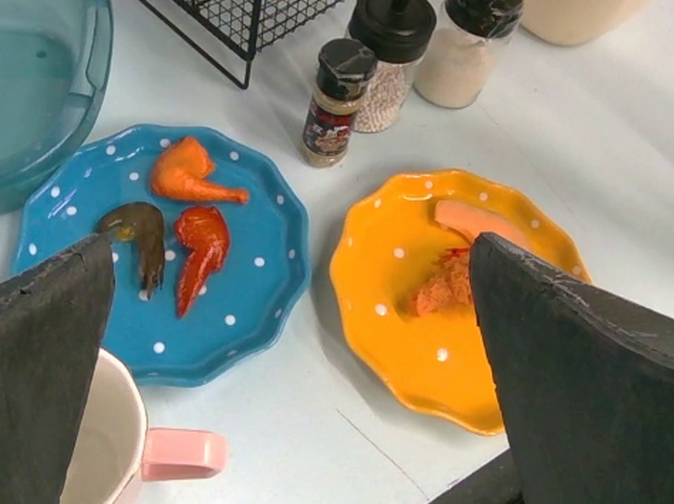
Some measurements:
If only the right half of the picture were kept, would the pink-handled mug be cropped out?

yes

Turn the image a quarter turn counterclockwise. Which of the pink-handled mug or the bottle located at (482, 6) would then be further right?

the pink-handled mug

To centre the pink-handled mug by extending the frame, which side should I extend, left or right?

left

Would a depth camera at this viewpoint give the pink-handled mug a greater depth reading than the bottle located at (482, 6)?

no

